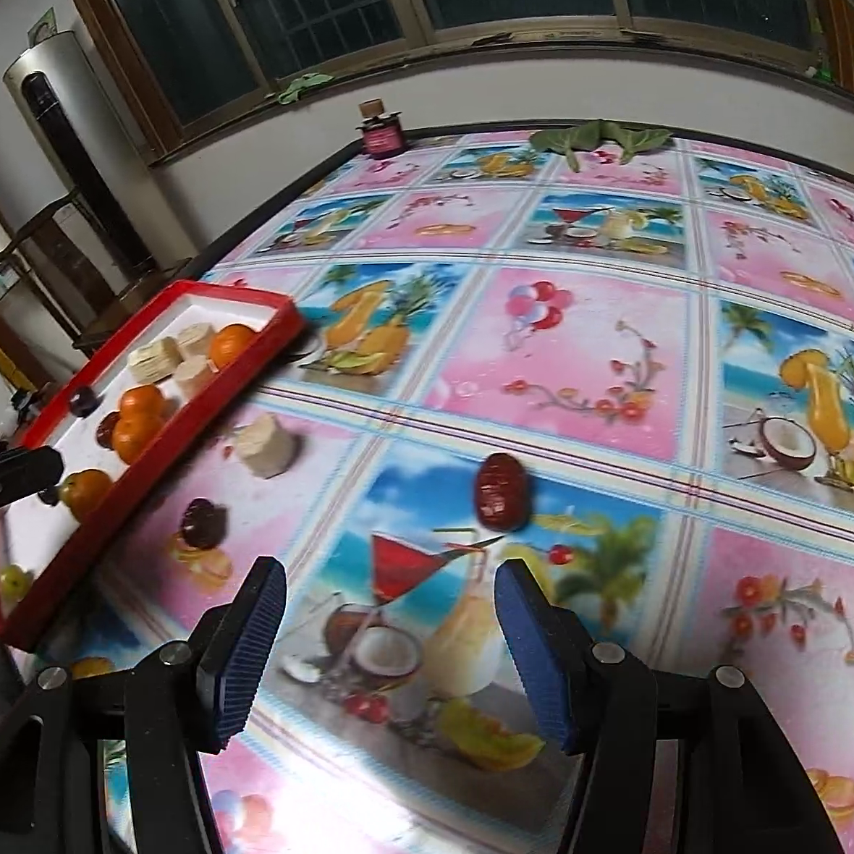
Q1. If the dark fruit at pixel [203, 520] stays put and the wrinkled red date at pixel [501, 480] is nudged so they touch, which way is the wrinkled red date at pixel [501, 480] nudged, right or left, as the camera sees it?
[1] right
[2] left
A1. [2]

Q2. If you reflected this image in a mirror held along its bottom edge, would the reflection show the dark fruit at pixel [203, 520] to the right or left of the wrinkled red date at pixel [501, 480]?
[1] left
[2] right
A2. [1]

